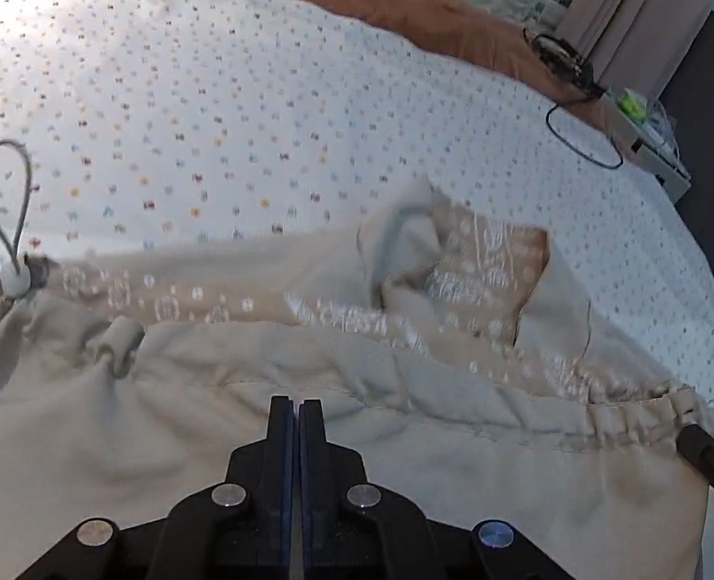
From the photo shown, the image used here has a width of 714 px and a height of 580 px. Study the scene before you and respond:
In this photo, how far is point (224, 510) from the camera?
0.068 meters

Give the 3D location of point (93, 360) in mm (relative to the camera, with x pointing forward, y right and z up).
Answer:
(153, -109, -30)

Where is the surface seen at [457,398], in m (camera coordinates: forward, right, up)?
(0.197, 0.049, -0.051)

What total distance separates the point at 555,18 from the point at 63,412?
1.864 metres

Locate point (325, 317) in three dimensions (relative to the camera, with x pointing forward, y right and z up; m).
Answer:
(0.194, -0.014, -0.012)

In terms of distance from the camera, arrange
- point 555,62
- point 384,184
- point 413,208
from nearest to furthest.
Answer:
point 413,208, point 384,184, point 555,62

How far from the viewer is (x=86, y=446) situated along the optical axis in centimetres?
13.0

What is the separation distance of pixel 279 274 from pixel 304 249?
0.025m

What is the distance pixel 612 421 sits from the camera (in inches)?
8.88

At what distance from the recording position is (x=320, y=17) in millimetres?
520

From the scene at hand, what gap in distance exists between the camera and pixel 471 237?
1.022 ft

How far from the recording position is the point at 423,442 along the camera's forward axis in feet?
0.596

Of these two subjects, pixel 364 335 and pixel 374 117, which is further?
pixel 374 117

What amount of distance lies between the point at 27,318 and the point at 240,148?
206 millimetres

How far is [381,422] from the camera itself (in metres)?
0.179

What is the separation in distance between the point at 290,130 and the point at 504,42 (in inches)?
20.95

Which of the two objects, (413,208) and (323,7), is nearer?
(413,208)

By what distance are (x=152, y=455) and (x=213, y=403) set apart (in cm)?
3.2

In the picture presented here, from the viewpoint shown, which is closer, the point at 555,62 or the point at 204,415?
the point at 204,415

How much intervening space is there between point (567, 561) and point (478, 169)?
35.4 centimetres

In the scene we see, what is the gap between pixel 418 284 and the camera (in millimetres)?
258

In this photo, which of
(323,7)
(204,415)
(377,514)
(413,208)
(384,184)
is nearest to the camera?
(377,514)

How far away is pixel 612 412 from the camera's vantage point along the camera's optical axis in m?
0.230
